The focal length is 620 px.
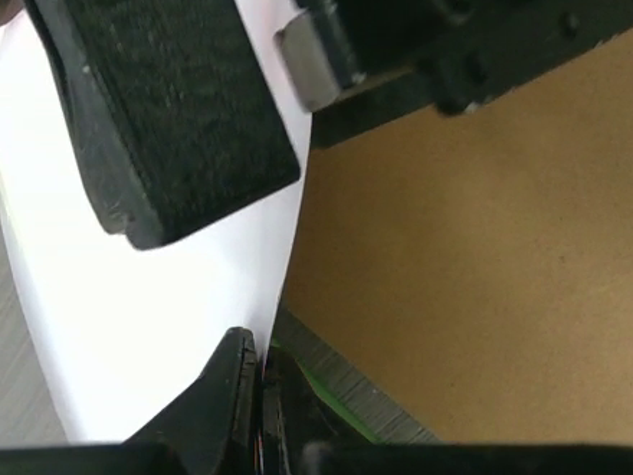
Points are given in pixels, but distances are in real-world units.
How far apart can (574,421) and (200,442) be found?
20.5 centimetres

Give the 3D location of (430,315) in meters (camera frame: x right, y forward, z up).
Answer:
(0.048, 0.268, -0.034)

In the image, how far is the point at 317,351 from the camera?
29.5 cm

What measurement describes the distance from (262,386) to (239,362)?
1.3 centimetres

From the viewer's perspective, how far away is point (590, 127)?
236 millimetres

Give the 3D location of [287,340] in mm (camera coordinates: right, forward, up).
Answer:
(-15, 303, -51)

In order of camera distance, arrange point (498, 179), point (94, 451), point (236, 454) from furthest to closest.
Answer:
point (498, 179) → point (236, 454) → point (94, 451)

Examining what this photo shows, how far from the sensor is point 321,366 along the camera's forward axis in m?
0.29

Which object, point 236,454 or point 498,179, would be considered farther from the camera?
point 498,179

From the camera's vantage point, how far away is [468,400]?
0.864ft

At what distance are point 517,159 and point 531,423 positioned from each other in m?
0.11

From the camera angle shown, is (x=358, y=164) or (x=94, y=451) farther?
(x=358, y=164)

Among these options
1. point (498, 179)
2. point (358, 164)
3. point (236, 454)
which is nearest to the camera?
point (236, 454)

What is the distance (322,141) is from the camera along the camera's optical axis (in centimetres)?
16.5

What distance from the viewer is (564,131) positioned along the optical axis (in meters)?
0.24

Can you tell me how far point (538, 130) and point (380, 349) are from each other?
4.40 inches

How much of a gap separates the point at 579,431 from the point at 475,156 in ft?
0.38

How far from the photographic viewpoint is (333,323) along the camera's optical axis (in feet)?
0.95

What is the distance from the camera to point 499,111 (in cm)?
25.0

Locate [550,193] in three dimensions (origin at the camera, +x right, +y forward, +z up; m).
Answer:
(0.088, 0.244, 0.016)

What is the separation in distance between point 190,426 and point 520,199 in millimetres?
192

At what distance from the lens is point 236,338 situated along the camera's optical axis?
13.8 cm
